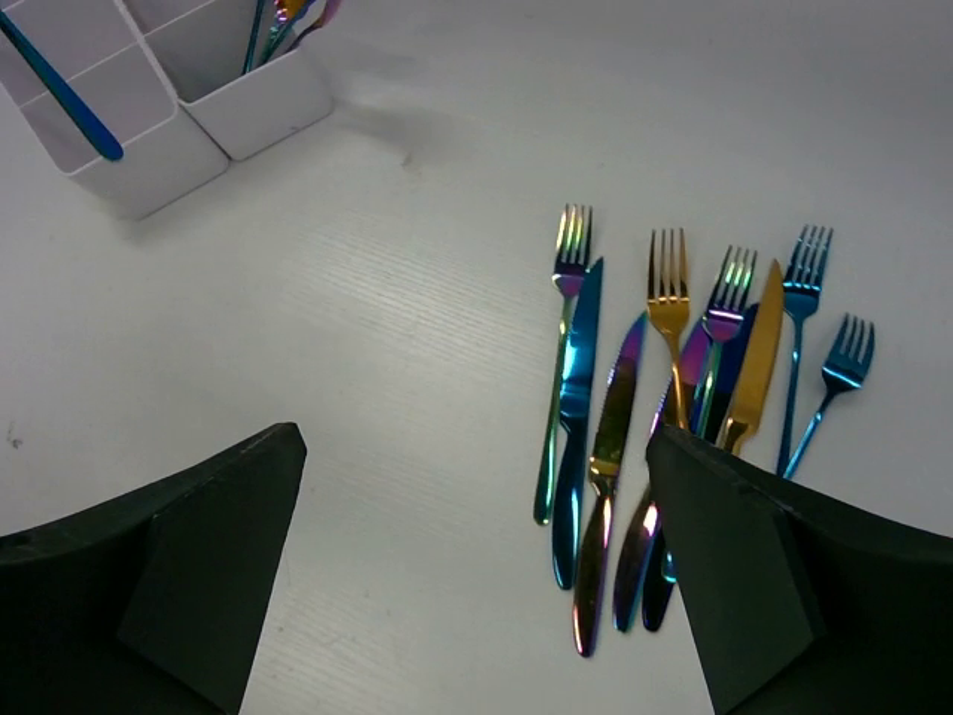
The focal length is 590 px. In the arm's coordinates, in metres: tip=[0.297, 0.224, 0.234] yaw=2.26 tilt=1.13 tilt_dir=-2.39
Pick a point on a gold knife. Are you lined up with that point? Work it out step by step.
Gold knife: pixel (752, 386)
Going straight down, the gripper lands at: (521, 485)
Gap right in the picture ≈ 0.145 m
Gap up in the picture ≈ 0.058 m
Picture right, in the arm's axes = (cos(yaw), sin(yaw)) = (cos(2.26), sin(2.26)) = (-0.636, 0.772)
Picture up, in the arm's axes = (-sin(yaw), cos(yaw)) = (-0.772, -0.636)
Move = gap right × picture right + gap up × picture up = 0.145 × (-0.636, 0.772) + 0.058 × (-0.772, -0.636) = (-0.137, 0.075) m
Target = tip + move = (0.297, 0.224) + (-0.137, 0.075) = (0.160, 0.299) m
Length of the move = √((-0.137)² + 0.075²) = 0.156 m
Lined up (within 0.02 m)? 0.156 ≥ 0.02, so no
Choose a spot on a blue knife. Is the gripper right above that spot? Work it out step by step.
Blue knife: pixel (584, 331)
Going straight down, the gripper lands at: (521, 485)
Gap right in the picture ≈ 0.044 m
Gap up in the picture ≈ 0.099 m
Picture right, in the arm's axes = (cos(yaw), sin(yaw)) = (cos(2.26), sin(2.26)) = (-0.636, 0.772)
Picture up, in the arm's axes = (-sin(yaw), cos(yaw)) = (-0.772, -0.636)
Move = gap right × picture right + gap up × picture up = 0.044 × (-0.636, 0.772) + 0.099 × (-0.772, -0.636) = (-0.104, -0.029) m
Target = tip + move = (0.297, 0.224) + (-0.104, -0.029) = (0.193, 0.195) m
Length of the move = √((-0.104)² + (-0.029)²) = 0.108 m
Lined up (within 0.02 m)? 0.108 ≥ 0.02, so no
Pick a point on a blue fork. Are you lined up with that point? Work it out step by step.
Blue fork: pixel (809, 259)
Going straight down, the gripper lands at: (521, 485)
Gap right in the picture ≈ 0.192 m
Gap up in the picture ≈ 0.141 m
Picture right, in the arm's axes = (cos(yaw), sin(yaw)) = (cos(2.26), sin(2.26)) = (-0.636, 0.772)
Picture up, in the arm's axes = (-sin(yaw), cos(yaw)) = (-0.772, -0.636)
Move = gap right × picture right + gap up × picture up = 0.192 × (-0.636, 0.772) + 0.141 × (-0.772, -0.636) = (-0.231, 0.059) m
Target = tip + move = (0.297, 0.224) + (-0.231, 0.059) = (0.066, 0.283) m
Length of the move = √((-0.231)² + 0.059²) = 0.238 m
Lined up (within 0.02 m)? 0.238 ≥ 0.02, so no
